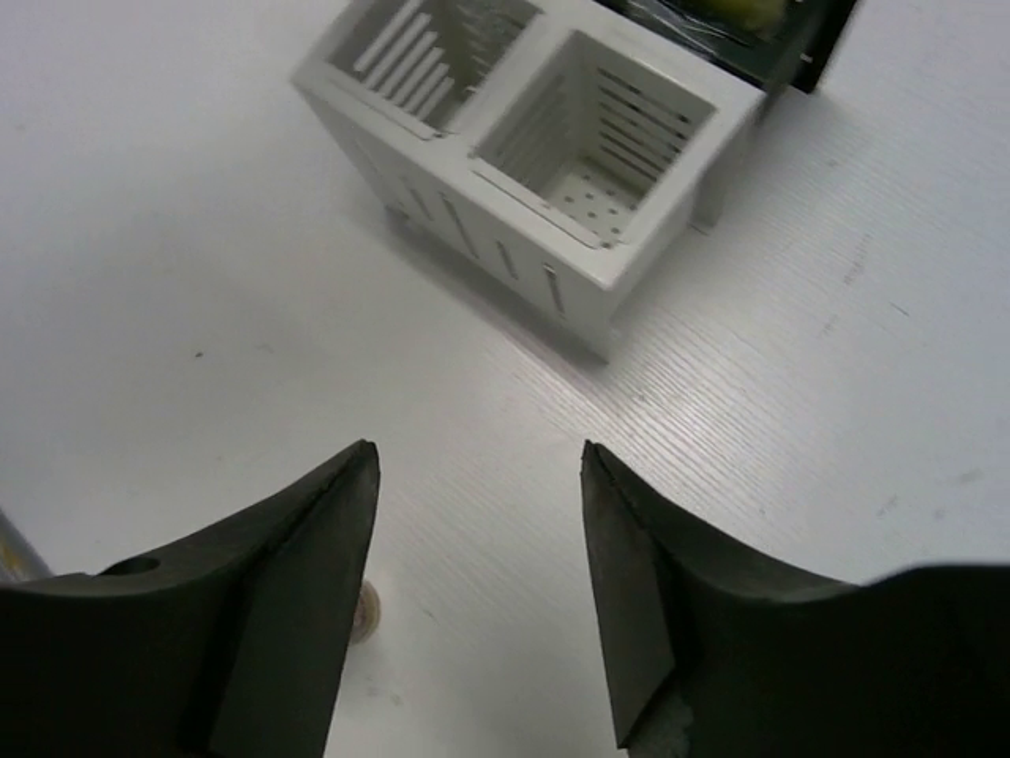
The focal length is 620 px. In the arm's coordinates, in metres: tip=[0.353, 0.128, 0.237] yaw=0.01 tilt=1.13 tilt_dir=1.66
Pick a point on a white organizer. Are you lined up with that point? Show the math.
White organizer: at (553, 138)
Going straight down, the gripper lands at: (557, 503)
Gap right in the picture ≈ 0.006 m
Gap up in the picture ≈ 0.186 m
Picture right, in the arm's axes = (cos(yaw), sin(yaw)) = (cos(0.01), sin(0.01)) = (1.000, 0.010)
Picture up, in the arm's axes = (-sin(yaw), cos(yaw)) = (-0.010, 1.000)
Move = gap right × picture right + gap up × picture up = 0.006 × (1.000, 0.010) + 0.186 × (-0.010, 1.000) = (0.004, 0.186) m
Target = tip + move = (0.353, 0.128) + (0.004, 0.186) = (0.357, 0.314) m
Length of the move = √(0.004² + 0.186²) = 0.186 m
Lined up (within 0.02 m)? 0.186 ≥ 0.02, so no
